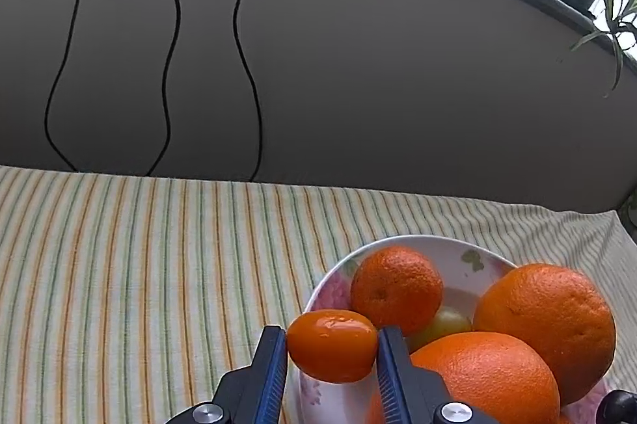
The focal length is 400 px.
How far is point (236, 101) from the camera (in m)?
0.382
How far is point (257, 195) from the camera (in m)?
0.246
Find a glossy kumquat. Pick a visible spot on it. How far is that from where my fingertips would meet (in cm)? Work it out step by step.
Where the fingertips would meet: pixel (331, 338), depth ≈ 13.1 cm
Glossy kumquat: pixel (332, 345), depth ≈ 11.6 cm
Ahead = object depth − fingertip depth = 11.6 − 13.1 = -1.5 cm
Right of the fingertips ≈ 0.1 cm
Down from the fingertips ≈ -0.2 cm
Total distance = √(ahead² + right² + down²) = √((-1.5)² + 0.1² + (-0.2)²) = 1.5 cm
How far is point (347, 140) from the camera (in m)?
0.457
